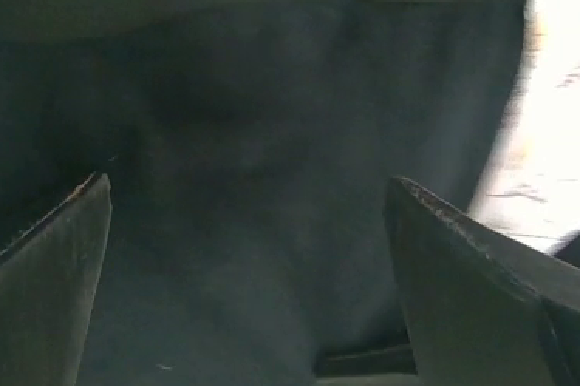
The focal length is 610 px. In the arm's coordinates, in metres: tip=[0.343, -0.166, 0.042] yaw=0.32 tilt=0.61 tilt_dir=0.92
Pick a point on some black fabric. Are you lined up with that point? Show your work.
Black fabric: at (279, 45)
Where the gripper would land if lowered vertically: (206, 146)
Gap right in the picture ~ 0.021 m
Gap up in the picture ~ 0.027 m
Picture right, in the arm's axes = (cos(yaw), sin(yaw)) = (cos(0.32), sin(0.32)) = (0.949, 0.315)
Picture up, in the arm's axes = (-sin(yaw), cos(yaw)) = (-0.315, 0.949)
Move = gap right * picture right + gap up * picture up = 0.021 * (0.949, 0.315) + 0.027 * (-0.315, 0.949) = (0.011, 0.032) m
Target = tip + move = (0.343, -0.166) + (0.011, 0.032) = (0.354, -0.134) m
Length of the move = sqrt(0.011**2 + 0.032**2) = 0.034 m
Lined up (within 0.02 m)? 0.034 >= 0.02, so no
